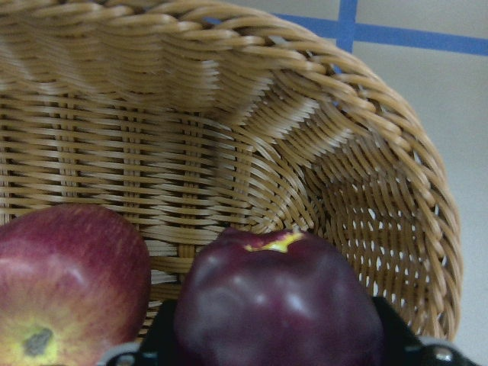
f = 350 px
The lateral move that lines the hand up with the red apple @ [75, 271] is 71 mm left.
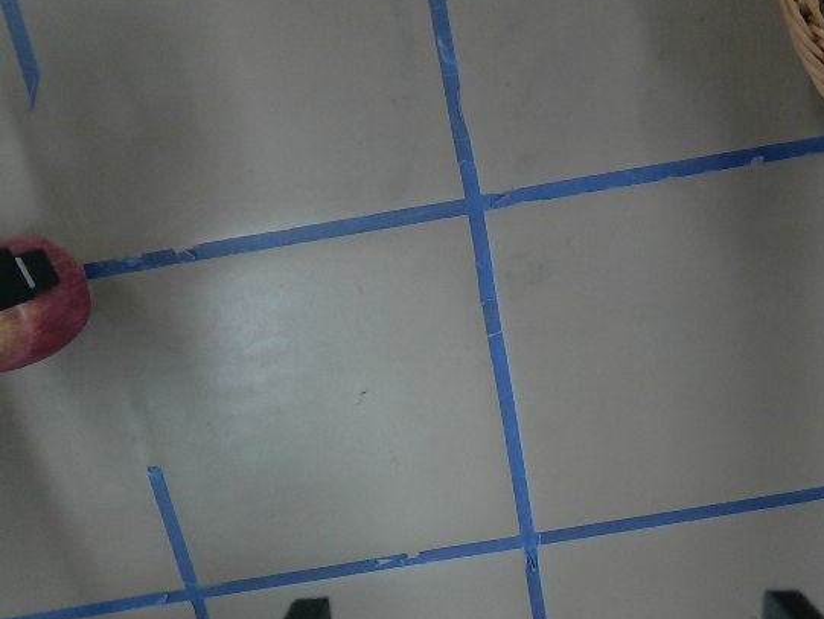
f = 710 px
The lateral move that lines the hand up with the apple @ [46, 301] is 251 mm left.
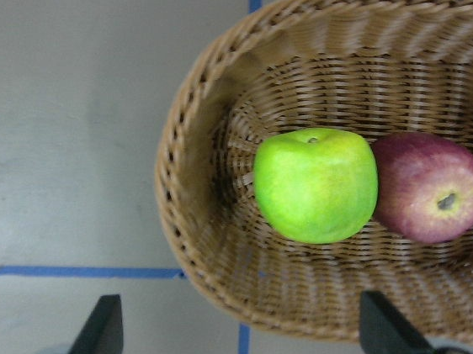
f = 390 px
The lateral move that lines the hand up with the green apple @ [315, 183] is 51 mm right.
